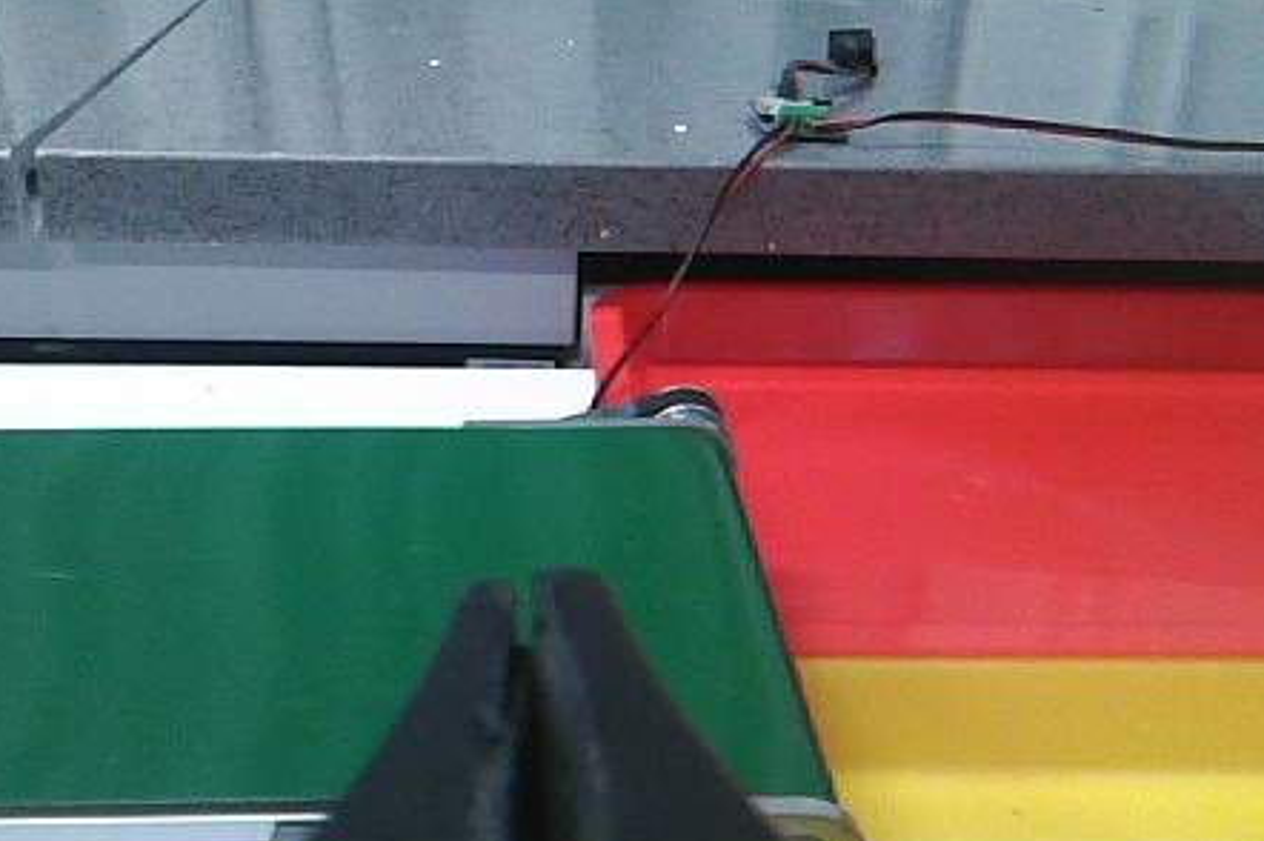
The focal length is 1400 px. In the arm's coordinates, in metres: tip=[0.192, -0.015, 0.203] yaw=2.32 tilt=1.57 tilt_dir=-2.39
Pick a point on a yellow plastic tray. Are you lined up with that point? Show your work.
Yellow plastic tray: at (1113, 836)
Spot straight below the gripper: below the image
Error right in the image: about 0.139 m
Error up in the image: about 0.189 m
Image right, in the arm's axes = (cos(yaw), sin(yaw)) = (cos(2.32), sin(2.32)) = (-0.681, 0.732)
Image up, in the arm's axes = (-sin(yaw), cos(yaw)) = (-0.732, -0.681)
Move = error right * image right + error up * image up = 0.139 * (-0.681, 0.732) + 0.189 * (-0.732, -0.681) = (-0.233, -0.027) m
New position = tip + move = (0.192, -0.015) + (-0.233, -0.027) = (-0.041, -0.042) m
Length of the move = sqrt((-0.233)^2 + (-0.027)^2) = 0.235 m
Lined up (within 0.02 m)? 0.235 >= 0.02, so no
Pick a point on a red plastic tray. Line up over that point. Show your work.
Red plastic tray: at (985, 470)
Spot straight below the gripper: below the image
Error right in the image: about 0.161 m
Error up in the image: about 0.370 m
Image right, in the arm's axes = (cos(yaw), sin(yaw)) = (cos(2.32), sin(2.32)) = (-0.681, 0.732)
Image up, in the arm's axes = (-sin(yaw), cos(yaw)) = (-0.732, -0.681)
Move = error right * image right + error up * image up = 0.161 * (-0.681, 0.732) + 0.370 * (-0.732, -0.681) = (-0.380, -0.134) m
New position = tip + move = (0.192, -0.015) + (-0.380, -0.134) = (-0.188, -0.149) m
Length of the move = sqrt((-0.380)^2 + (-0.134)^2) = 0.403 m
Already lined up (within 0.02 m)? 0.403 >= 0.02, so no
